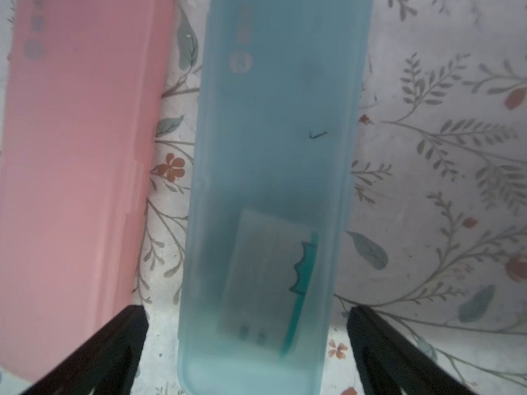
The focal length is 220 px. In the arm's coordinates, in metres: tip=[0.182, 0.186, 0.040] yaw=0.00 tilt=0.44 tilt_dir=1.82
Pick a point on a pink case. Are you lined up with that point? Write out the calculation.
Pink case: pixel (90, 54)
Spot straight below the gripper: (254, 286)
Gap right in the picture ≈ -0.096 m
Gap up in the picture ≈ 0.126 m
Picture right, in the arm's axes = (cos(yaw), sin(yaw)) = (cos(0.00), sin(0.00)) = (1.000, 0.000)
Picture up, in the arm's axes = (-sin(yaw), cos(yaw)) = (0.000, 1.000)
Move = gap right · picture right + gap up · picture up = -0.096 · (1.000, 0.000) + 0.126 · (0.000, 1.000) = (-0.096, 0.126) m
New position = tip + move = (0.182, 0.186) + (-0.096, 0.126) = (0.086, 0.312) m
Distance to move = √((-0.096)² + 0.126²) = 0.158 m
Lined up (within 0.02 m)? 0.158 ≥ 0.02, so no
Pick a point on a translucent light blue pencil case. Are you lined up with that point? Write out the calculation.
Translucent light blue pencil case: pixel (286, 54)
Spot straight below the gripper: (254, 286)
Gap right in the picture ≈ 0.016 m
Gap up in the picture ≈ 0.122 m
Picture right, in the arm's axes = (cos(yaw), sin(yaw)) = (cos(0.00), sin(0.00)) = (1.000, 0.000)
Picture up, in the arm's axes = (-sin(yaw), cos(yaw)) = (0.000, 1.000)
Move = gap right · picture right + gap up · picture up = 0.016 · (1.000, 0.000) + 0.122 · (0.000, 1.000) = (0.016, 0.122) m
New position = tip + move = (0.182, 0.186) + (0.016, 0.122) = (0.198, 0.308) m
Distance to move = √(0.016² + 0.122²) = 0.123 m
Lined up (within 0.02 m)? 0.123 ≥ 0.02, so no
